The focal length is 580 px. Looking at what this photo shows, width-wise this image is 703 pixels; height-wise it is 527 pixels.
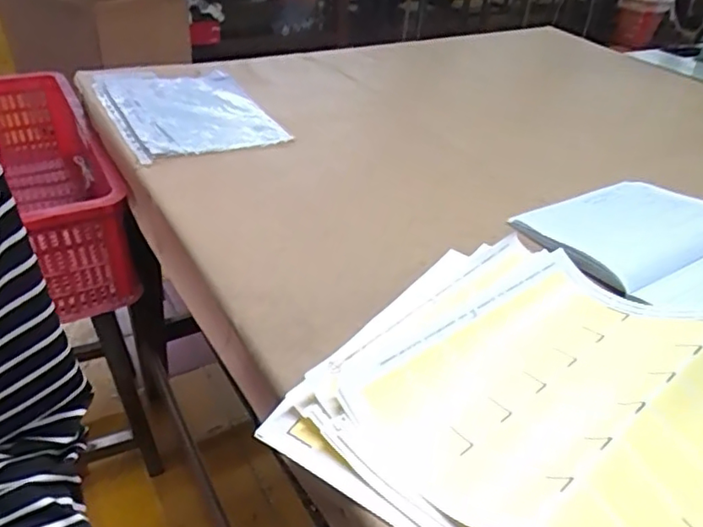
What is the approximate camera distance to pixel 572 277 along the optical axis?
0.607 m

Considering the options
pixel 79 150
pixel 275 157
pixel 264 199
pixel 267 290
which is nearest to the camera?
pixel 267 290

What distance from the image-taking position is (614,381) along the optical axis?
18.43 inches

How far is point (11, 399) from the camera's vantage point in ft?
1.135

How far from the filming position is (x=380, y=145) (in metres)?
1.138

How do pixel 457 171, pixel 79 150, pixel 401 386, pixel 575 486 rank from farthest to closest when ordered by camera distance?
pixel 457 171
pixel 79 150
pixel 401 386
pixel 575 486

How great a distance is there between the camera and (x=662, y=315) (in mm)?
549

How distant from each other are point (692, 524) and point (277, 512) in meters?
0.916

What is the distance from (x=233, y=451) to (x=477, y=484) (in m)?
0.909

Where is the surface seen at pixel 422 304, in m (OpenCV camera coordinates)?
(0.064, 0.037, 0.527)

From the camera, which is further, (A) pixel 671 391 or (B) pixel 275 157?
(B) pixel 275 157

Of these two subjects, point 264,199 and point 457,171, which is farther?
point 457,171

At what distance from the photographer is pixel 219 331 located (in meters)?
0.576

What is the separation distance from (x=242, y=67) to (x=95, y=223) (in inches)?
16.98

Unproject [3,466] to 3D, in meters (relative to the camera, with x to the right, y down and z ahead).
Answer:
(-0.208, 0.121, 0.348)

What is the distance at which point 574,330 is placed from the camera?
532mm

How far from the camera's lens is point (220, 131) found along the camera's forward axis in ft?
2.731

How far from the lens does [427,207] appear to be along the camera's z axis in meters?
1.269

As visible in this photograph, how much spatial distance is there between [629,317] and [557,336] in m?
0.082

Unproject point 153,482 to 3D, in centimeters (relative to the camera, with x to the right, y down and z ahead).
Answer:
(-40.1, 44.3, 117.8)

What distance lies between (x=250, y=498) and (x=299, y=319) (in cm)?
76.2

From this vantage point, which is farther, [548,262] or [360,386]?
[548,262]

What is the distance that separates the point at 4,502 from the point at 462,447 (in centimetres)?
29.7
